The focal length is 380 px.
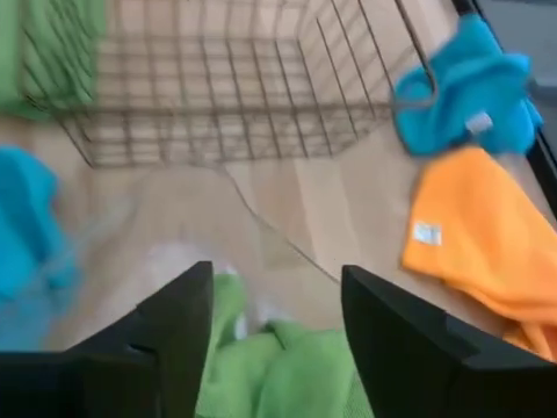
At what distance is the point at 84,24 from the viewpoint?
349 mm

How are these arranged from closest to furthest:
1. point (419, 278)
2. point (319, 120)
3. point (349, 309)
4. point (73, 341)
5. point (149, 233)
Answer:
point (349, 309)
point (73, 341)
point (149, 233)
point (419, 278)
point (319, 120)

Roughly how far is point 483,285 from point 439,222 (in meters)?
0.07

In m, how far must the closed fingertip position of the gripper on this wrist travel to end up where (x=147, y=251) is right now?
0.22

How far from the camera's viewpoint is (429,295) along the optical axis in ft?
1.17

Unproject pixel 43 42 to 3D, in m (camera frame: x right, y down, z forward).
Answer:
(-0.204, -0.145, 0.308)

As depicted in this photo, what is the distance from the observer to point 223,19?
0.42 metres

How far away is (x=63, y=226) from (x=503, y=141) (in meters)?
0.43

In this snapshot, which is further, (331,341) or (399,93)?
(399,93)

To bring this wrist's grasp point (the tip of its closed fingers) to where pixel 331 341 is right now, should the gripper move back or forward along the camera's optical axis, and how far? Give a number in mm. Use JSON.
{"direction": "forward", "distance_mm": 102}

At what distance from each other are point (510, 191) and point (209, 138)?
293 mm

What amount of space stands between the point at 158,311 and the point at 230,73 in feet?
1.19

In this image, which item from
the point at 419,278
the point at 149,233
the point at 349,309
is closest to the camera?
the point at 349,309

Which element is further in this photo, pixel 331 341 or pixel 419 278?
pixel 419 278

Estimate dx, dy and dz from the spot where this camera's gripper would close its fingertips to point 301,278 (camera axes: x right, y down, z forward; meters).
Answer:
(0.018, 0.040, 0.217)

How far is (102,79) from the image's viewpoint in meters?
0.35

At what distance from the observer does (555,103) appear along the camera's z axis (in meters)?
1.94

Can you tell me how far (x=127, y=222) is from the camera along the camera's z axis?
0.988 feet

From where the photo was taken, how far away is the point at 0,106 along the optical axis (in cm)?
29.1

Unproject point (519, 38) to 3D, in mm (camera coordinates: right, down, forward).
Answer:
(1253, -891, 2080)

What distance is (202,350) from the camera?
0.286 ft

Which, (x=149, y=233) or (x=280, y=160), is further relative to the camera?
(x=280, y=160)

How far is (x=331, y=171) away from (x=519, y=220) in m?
0.18

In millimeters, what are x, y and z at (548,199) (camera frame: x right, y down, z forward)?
(300, -11, 446)

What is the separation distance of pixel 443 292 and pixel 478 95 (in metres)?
0.20

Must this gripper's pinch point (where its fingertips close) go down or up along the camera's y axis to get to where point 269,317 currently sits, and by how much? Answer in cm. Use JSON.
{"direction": "down", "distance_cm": 6.9}

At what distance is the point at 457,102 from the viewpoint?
15.74 inches
